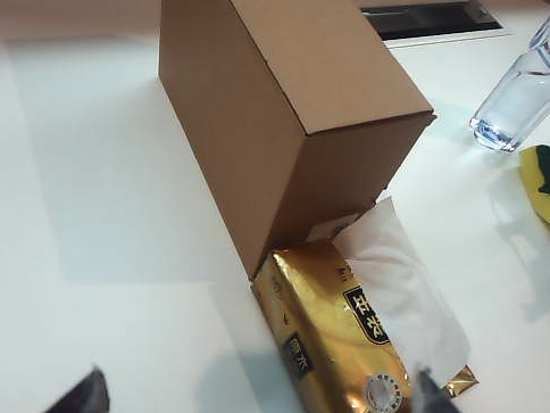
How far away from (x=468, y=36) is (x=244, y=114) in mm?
509

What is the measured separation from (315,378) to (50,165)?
26.4 centimetres

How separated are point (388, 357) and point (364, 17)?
0.22m

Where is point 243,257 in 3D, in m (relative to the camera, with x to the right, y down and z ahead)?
(-0.024, 0.040, 0.405)

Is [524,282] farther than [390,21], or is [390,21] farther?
[390,21]

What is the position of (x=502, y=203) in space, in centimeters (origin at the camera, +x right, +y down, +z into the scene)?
(23.9, -0.3, 52.8)

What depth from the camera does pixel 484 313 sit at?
44.2cm

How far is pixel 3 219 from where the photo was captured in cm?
38.8

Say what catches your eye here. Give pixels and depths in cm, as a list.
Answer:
- tissue pack [350, 346]: 32.8 cm

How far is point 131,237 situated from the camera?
0.40 m

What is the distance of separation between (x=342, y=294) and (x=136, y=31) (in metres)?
0.36

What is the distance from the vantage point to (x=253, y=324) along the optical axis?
38.6 cm

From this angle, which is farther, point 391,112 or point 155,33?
point 155,33

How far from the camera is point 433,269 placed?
0.46 meters

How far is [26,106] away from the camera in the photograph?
0.45 meters

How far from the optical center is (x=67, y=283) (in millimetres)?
371

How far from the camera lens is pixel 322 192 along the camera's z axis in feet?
1.08

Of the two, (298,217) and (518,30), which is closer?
(298,217)
